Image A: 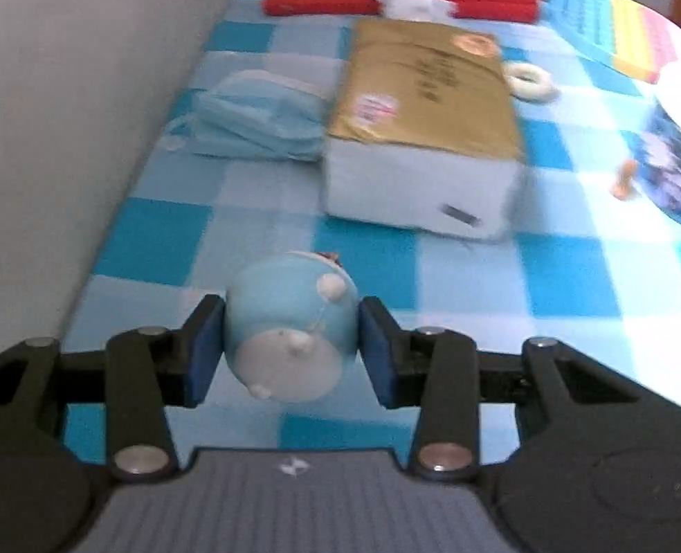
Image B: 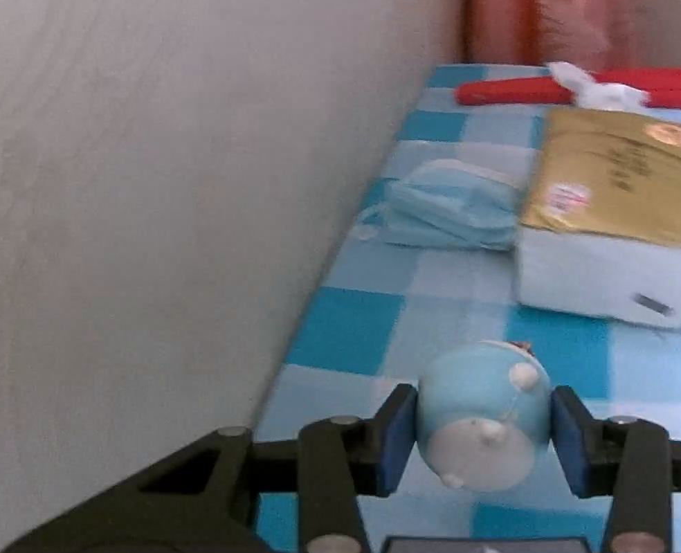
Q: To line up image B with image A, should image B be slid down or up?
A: up
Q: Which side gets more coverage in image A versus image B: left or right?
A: right
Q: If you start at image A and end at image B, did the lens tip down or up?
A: up
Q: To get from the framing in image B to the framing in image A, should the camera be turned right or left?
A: right
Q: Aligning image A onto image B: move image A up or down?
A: down
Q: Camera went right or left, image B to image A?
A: right
